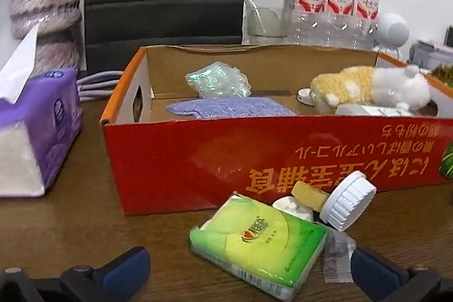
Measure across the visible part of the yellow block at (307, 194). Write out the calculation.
True span ≈ 2.5 cm
Edge pixels: (292, 187), (324, 203)
Span in pixels = √((324 - 292)² + (203 - 187)²) = 36 px
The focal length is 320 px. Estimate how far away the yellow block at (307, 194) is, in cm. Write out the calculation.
Depth = focal length × true span / span in pixels = 320 × 2.5 / 36 = 22.2 cm
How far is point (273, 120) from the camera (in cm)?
18.4
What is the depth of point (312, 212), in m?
0.209
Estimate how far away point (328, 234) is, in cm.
19.4
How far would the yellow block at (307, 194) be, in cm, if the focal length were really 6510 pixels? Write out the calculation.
Depth = focal length × true span / span in pixels = 6510 × 2.5 / 36 = 452.1 cm
